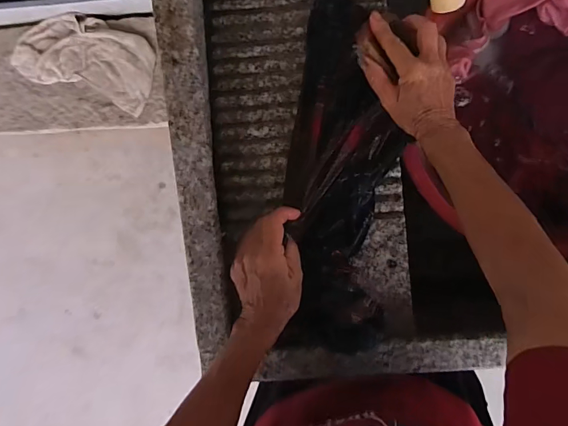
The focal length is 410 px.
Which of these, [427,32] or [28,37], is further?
[28,37]

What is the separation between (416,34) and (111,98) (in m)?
0.923

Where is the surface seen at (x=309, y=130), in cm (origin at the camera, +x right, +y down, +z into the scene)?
(3.3, -9.7, 47.5)

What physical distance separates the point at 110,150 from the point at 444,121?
44.71 inches

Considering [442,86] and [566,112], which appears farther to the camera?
[566,112]

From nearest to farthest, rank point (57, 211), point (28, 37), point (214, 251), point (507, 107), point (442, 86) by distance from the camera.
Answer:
point (442, 86), point (214, 251), point (507, 107), point (28, 37), point (57, 211)

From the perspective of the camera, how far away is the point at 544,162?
1.675 feet

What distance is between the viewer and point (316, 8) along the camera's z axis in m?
0.458

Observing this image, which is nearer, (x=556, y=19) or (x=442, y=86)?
(x=442, y=86)

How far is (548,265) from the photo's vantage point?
0.990 feet

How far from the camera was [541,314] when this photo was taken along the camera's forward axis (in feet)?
0.944

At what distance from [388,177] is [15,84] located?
110.6cm

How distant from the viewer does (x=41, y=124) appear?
1.173 meters

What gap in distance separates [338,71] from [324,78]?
0.018 metres

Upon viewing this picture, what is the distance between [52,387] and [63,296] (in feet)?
0.952

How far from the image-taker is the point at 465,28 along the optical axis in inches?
20.12

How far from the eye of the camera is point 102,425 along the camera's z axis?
146.9cm

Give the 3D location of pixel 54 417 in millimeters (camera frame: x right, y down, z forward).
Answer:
(-716, 643, 1489)

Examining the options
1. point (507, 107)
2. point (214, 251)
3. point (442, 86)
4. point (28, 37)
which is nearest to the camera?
point (442, 86)

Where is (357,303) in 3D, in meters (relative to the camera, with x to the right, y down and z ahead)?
(0.081, 0.094, 0.439)

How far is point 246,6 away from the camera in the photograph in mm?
497

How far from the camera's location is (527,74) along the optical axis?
1.679 feet

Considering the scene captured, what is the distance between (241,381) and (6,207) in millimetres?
1380
